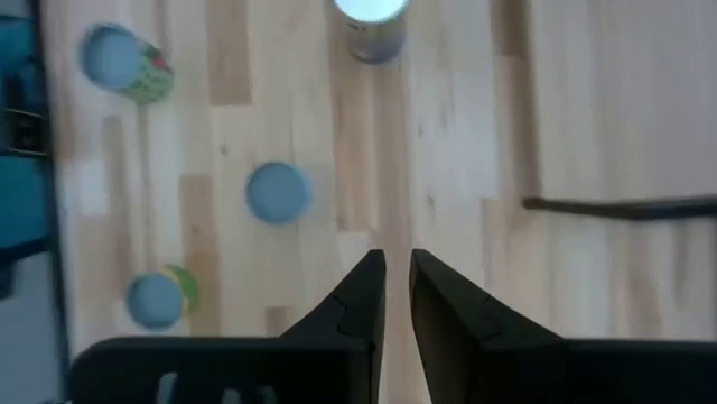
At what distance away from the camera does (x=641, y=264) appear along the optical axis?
15.12 inches

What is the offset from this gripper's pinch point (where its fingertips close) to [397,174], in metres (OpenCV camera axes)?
(0.023, -0.051, 0.286)

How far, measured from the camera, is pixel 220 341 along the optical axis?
0.04 metres

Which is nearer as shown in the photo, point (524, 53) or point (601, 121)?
point (601, 121)

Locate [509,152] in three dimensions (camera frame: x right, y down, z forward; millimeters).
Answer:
(153, -56, 388)

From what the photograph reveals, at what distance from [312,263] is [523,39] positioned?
13.00 inches

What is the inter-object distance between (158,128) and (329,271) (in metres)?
0.25

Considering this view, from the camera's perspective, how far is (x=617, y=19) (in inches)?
13.13

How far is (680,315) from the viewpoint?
1.257ft

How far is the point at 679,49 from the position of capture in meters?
0.33

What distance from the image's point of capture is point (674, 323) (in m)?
0.38

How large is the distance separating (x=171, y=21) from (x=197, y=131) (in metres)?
0.12

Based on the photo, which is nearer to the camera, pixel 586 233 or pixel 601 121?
pixel 601 121

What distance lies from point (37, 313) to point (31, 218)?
11.1cm

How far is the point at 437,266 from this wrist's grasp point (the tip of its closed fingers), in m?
0.02

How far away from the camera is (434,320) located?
80 millimetres

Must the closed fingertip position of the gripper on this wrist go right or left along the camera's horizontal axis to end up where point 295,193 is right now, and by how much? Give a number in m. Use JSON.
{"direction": "left", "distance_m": 0.083}

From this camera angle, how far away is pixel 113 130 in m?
0.41

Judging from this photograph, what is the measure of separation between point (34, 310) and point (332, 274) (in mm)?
353

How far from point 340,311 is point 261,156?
14.10 inches

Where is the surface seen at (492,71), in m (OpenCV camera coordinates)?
(0.135, -0.142, 0.386)

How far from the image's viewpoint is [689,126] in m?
0.33

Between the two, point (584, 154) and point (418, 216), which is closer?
point (584, 154)

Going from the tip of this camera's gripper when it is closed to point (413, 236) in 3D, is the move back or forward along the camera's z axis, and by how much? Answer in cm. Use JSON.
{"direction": "forward", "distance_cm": 28.7}

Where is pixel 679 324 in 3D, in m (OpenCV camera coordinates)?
(0.334, 0.128, 0.383)
